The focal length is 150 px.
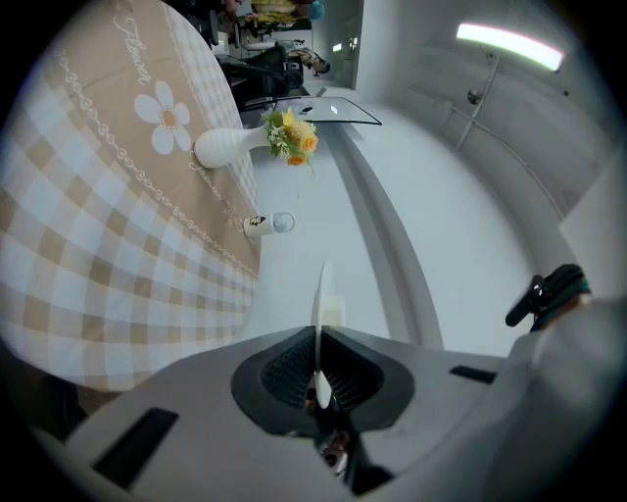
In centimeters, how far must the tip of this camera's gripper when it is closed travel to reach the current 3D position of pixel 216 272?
37.6

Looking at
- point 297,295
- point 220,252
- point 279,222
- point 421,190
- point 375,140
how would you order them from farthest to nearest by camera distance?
point 375,140 → point 421,190 → point 297,295 → point 279,222 → point 220,252

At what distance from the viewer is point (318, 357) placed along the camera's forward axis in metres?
0.098

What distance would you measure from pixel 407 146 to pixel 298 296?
156.3cm

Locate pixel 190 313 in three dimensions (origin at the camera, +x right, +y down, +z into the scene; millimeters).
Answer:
(-258, 130, 239)

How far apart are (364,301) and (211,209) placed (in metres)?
0.694

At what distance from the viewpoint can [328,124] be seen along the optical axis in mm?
1600

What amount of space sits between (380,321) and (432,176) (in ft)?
3.563

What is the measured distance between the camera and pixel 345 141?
119.5 cm

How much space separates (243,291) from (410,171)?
1.257 m

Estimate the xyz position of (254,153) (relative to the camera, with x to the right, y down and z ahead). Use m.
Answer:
(-0.614, -0.975, 1.271)

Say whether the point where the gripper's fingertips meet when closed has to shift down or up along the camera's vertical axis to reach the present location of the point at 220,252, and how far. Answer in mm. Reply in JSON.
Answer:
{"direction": "up", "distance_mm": 47}

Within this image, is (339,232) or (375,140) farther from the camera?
(375,140)

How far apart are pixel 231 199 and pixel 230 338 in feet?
1.540

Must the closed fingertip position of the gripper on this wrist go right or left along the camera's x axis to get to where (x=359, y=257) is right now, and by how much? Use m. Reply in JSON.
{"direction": "right", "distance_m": 0.219}

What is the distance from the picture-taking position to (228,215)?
18.34 inches

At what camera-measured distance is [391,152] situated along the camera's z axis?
0.992 m

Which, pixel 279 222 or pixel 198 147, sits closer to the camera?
pixel 198 147

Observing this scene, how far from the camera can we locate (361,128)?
1.203 metres

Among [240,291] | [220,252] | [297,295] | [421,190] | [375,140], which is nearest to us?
[220,252]

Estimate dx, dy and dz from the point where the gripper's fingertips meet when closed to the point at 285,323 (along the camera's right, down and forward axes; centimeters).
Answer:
(-13.9, 26.8, 49.8)

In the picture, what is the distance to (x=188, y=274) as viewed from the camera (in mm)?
257

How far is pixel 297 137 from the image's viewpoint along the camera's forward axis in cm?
28.0

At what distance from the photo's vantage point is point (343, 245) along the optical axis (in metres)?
0.782

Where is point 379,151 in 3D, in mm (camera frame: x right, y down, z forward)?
(505, -778, 983)

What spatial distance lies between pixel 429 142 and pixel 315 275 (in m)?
1.928

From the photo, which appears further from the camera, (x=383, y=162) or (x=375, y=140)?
(x=375, y=140)
